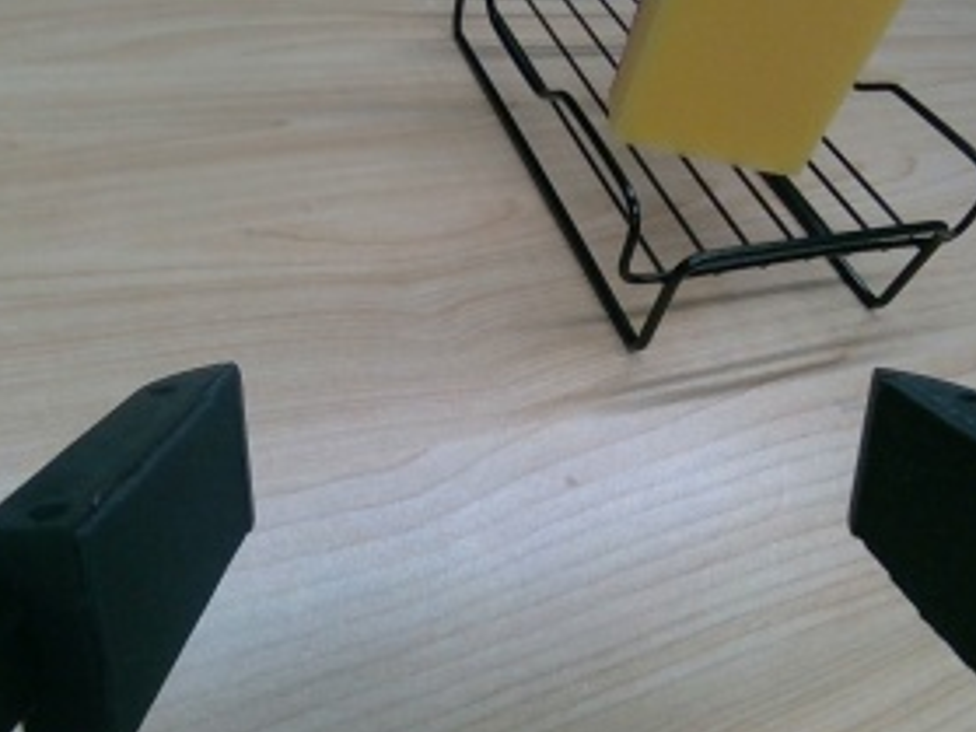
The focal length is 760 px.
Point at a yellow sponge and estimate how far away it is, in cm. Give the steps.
Position in the image: (764, 12)
Edge pixels: (639, 13), (862, 59)
Apparent size = √((862 − 639)² + (59 − 13)²) = 228 px
Physical size ≈ 7.0 cm
Distance = focal length × physical size ÷ apparent size = 760 × 7.0 ÷ 228 = 23.3 cm
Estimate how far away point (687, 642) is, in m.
0.20
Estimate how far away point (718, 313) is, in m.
0.27
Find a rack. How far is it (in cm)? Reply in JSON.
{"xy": [718, 218], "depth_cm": 30.3}
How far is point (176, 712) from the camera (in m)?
0.17
